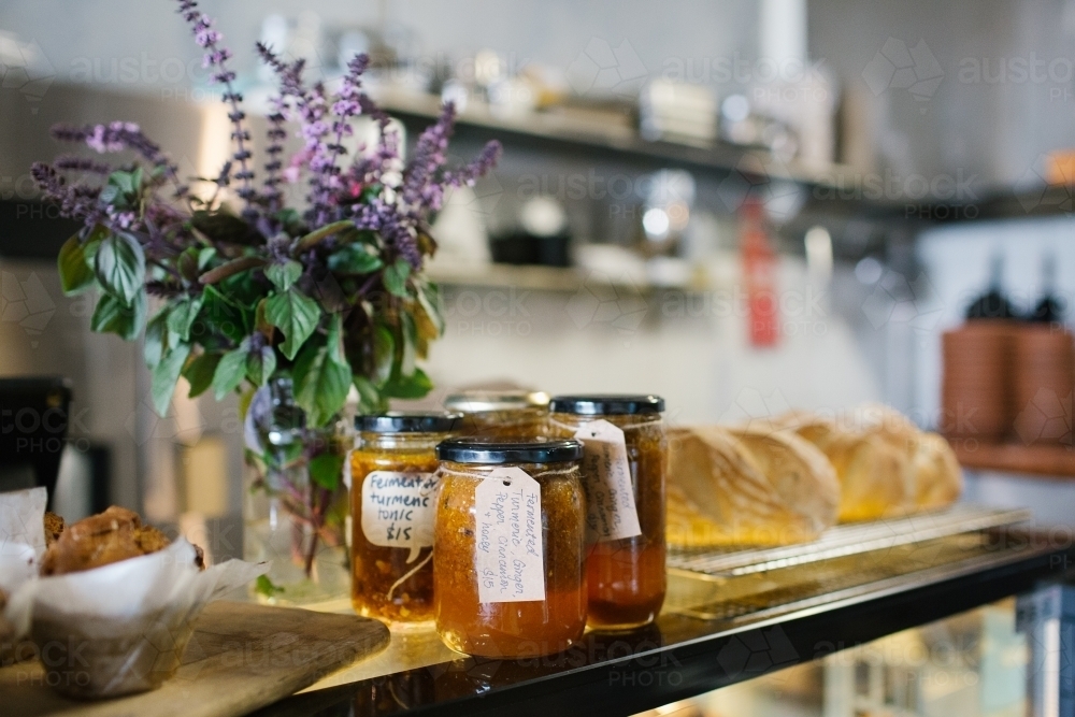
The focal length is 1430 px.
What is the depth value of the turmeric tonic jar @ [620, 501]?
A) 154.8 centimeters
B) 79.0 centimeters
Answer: B
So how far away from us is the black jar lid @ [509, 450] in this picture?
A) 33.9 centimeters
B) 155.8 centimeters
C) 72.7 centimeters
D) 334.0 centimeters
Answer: C
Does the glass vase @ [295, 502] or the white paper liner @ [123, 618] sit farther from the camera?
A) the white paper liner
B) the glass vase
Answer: B
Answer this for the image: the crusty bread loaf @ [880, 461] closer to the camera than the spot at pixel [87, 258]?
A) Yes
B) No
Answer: B
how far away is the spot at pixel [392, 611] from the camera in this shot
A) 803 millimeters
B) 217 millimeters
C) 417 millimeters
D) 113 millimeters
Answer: A
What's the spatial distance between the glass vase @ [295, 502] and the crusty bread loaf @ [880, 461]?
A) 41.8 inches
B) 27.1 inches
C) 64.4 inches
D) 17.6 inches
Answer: D
